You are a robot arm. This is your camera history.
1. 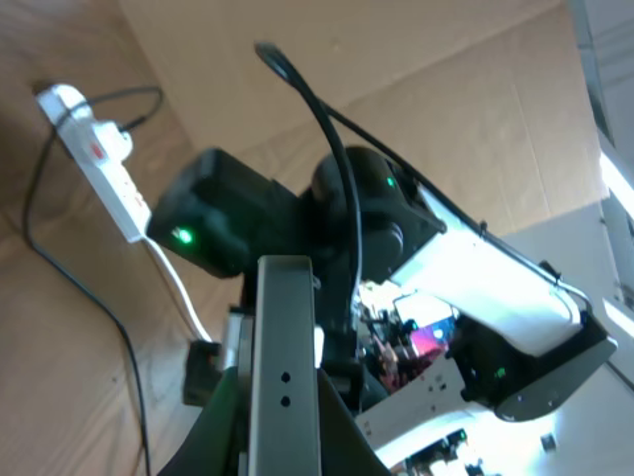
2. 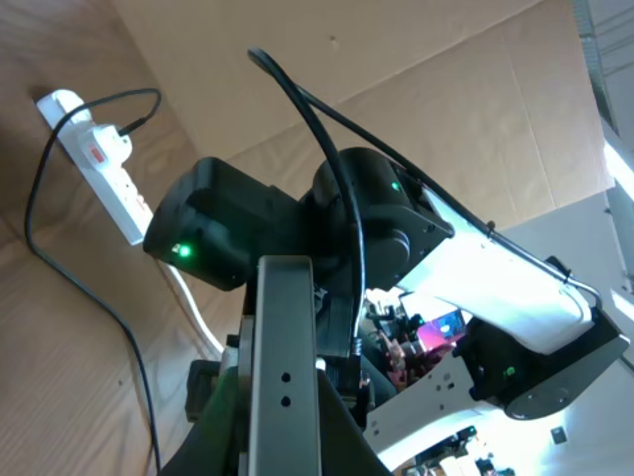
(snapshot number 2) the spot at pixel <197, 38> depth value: 0.848 m
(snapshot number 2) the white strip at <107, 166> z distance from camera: 0.499 m
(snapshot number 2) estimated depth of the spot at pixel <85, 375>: 0.389 m
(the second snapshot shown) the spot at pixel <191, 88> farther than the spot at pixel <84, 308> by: 0.464 m
